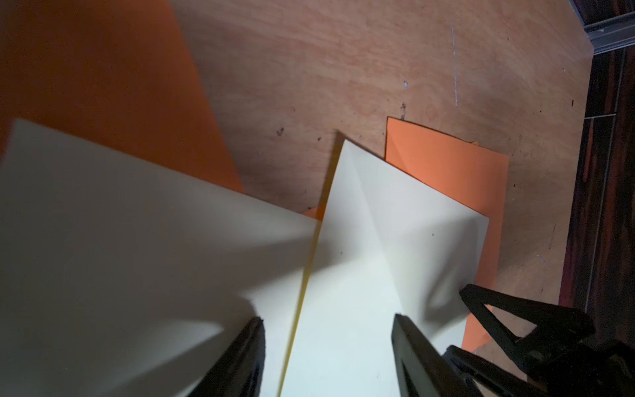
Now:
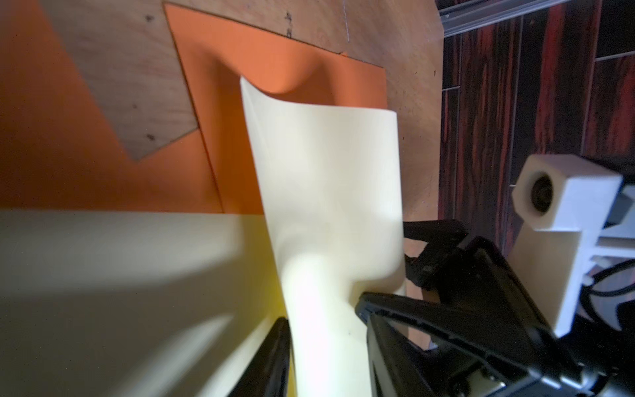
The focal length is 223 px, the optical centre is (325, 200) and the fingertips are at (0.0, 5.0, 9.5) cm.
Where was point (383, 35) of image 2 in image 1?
[498, 86]
